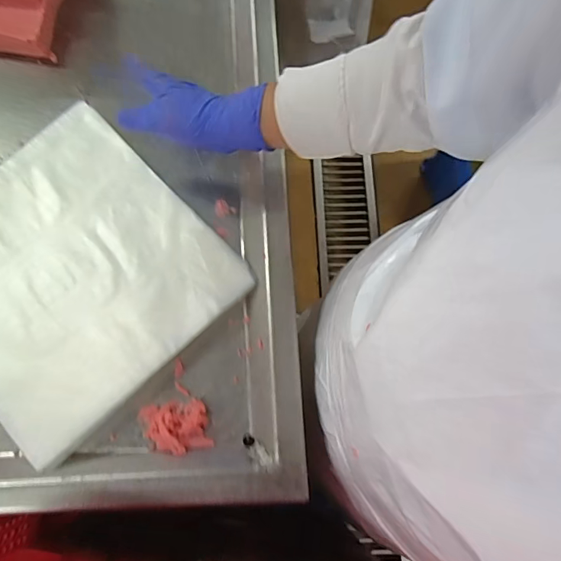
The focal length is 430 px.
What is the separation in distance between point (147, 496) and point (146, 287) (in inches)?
8.02

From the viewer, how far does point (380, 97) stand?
1.112 ft

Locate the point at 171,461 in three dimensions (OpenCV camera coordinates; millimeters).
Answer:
(-108, 179, 398)

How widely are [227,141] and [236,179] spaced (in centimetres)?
9.7

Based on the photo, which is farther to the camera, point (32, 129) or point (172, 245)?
point (32, 129)

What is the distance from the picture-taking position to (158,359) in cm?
41.2

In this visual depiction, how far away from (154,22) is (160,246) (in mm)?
309

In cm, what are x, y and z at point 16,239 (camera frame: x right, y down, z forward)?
(-28.8, -4.4, 44.0)

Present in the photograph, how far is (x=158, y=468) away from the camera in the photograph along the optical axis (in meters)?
0.39

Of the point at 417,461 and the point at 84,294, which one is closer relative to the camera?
the point at 417,461

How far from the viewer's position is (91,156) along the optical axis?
47.0 cm

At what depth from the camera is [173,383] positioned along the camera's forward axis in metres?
0.43

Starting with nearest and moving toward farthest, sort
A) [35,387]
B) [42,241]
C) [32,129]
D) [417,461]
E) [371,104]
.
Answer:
[417,461] → [371,104] → [35,387] → [42,241] → [32,129]

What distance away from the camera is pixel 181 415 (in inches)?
16.12

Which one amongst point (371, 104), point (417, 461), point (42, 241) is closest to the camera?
point (417, 461)

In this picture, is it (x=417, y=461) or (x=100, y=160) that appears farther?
(x=100, y=160)

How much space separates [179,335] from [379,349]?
0.753ft

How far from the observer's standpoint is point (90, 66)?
522 mm

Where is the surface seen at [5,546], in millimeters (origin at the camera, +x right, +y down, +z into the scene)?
(-399, 386, 557)

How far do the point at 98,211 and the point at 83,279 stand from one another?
7.8 cm

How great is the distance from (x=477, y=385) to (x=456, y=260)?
0.06 meters

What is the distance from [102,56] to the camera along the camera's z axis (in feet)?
1.73

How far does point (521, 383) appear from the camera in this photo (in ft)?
0.58
